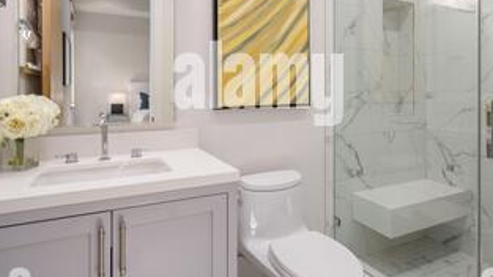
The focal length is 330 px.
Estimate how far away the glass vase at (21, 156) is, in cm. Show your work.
Edges: (2, 154), (39, 154)
True span ≈ 14.3 cm
Apparent span = 39 - 2 = 37 px
Distance from the camera = focal length · true span / apparent span = 330 · 14.3 / 37 = 127.5 cm
